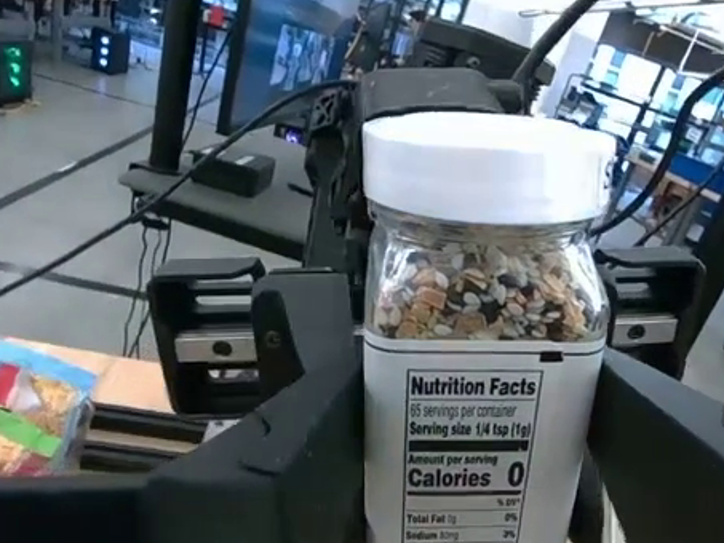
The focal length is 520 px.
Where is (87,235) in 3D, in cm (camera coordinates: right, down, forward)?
(-135.6, -18.0, 273.2)

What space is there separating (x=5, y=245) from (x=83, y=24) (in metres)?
3.62

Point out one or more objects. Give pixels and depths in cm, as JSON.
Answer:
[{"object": "white lid", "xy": [488, 150], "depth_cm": 7.2}]

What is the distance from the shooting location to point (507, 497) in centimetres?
8.9

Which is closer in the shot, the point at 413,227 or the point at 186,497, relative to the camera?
the point at 186,497

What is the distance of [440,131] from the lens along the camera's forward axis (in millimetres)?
80

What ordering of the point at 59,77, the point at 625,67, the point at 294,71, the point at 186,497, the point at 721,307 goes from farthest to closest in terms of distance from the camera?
the point at 59,77
the point at 625,67
the point at 721,307
the point at 294,71
the point at 186,497

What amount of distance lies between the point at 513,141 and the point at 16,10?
547.2 cm

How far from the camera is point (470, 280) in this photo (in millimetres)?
80

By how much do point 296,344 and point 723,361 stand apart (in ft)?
13.17

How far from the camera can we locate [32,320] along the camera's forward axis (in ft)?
6.76

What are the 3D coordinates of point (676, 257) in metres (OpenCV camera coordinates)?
(0.106, -0.005, 0.162)

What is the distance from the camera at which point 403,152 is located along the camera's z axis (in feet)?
0.25

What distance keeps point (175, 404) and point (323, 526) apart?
12.2cm

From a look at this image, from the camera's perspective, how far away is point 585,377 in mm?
82

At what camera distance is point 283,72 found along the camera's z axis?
0.91 meters

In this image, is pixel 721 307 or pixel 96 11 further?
pixel 96 11

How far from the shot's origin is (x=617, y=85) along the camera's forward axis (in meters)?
4.51
